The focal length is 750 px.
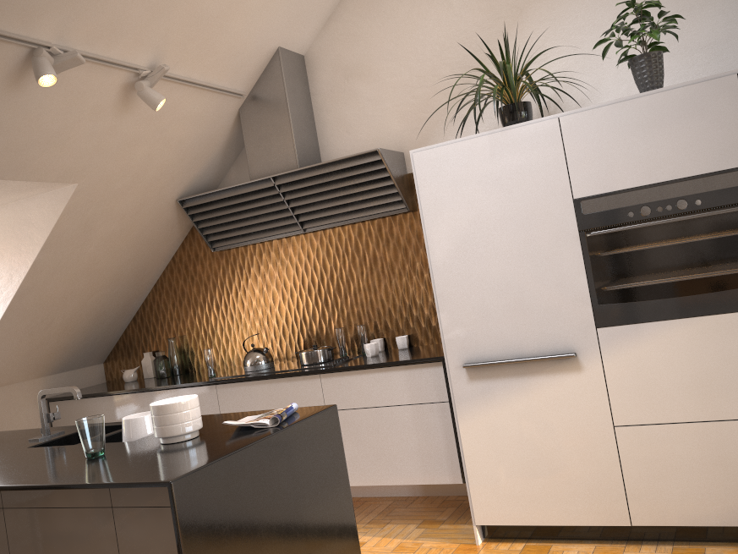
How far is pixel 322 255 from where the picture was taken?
16.2 ft

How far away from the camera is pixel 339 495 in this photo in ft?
9.68

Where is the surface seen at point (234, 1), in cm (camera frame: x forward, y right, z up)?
(405, -74, 151)

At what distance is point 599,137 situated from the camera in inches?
133

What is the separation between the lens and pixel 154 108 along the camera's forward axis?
3.85 metres

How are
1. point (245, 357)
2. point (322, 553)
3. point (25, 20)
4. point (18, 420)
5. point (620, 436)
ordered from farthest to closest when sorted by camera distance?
point (18, 420), point (245, 357), point (620, 436), point (25, 20), point (322, 553)

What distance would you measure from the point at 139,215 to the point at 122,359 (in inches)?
58.9

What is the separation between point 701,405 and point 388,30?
2.81m

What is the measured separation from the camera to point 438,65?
4.51 m

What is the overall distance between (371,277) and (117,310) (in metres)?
2.00

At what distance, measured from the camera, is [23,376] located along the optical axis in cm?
517

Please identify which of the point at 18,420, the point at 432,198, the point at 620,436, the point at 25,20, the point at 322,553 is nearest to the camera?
the point at 322,553

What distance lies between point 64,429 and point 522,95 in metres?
2.84

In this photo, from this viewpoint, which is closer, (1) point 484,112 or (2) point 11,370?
(1) point 484,112

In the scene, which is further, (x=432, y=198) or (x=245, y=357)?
(x=245, y=357)

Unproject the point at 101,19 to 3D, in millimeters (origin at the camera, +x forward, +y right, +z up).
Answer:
(3464, -1266, 1214)

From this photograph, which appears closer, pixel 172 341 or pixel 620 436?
pixel 620 436

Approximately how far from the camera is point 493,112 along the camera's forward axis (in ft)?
14.4

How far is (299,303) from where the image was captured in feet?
16.6

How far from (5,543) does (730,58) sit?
404 cm

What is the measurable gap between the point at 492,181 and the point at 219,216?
7.73 ft

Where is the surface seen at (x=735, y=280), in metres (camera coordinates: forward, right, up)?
(3.19, 1.54, -0.01)

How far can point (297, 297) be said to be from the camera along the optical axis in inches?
199
